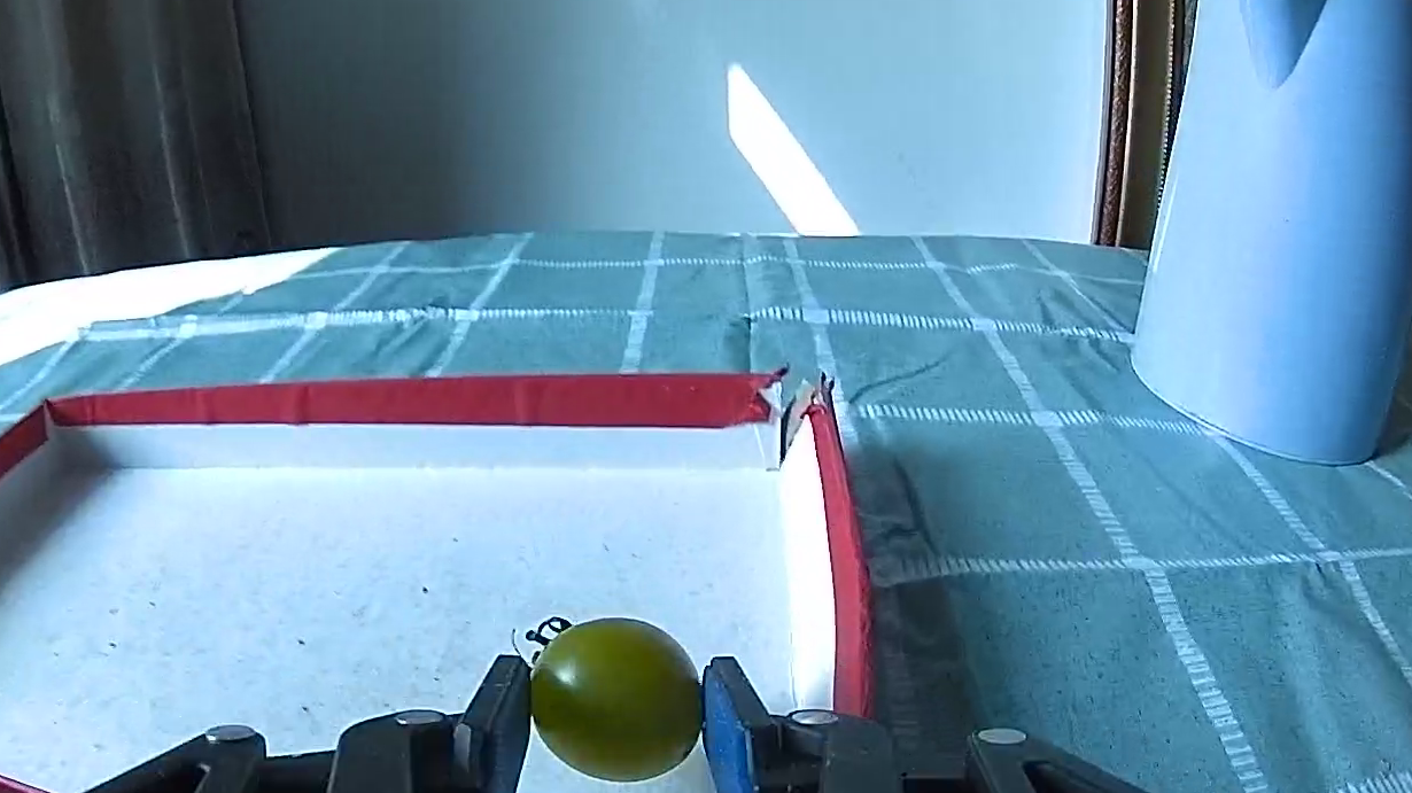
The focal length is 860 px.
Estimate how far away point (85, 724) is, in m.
0.20
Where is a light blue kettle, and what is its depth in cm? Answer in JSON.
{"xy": [1289, 243], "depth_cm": 26.0}
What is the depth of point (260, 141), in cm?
118.6
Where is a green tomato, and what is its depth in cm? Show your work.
Position in the image: (613, 689)
Endpoints: (615, 617), (615, 780)
Size in pixels = 780 − 617 = 163 px
Physical size ≈ 2.7 cm
Depth = focal length × physical size ÷ size in pixels = 860 × 2.7 ÷ 163 = 14.2 cm
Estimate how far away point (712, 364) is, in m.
0.37
